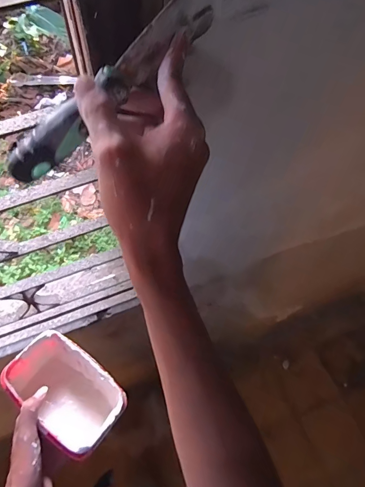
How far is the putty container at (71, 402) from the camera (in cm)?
51.4
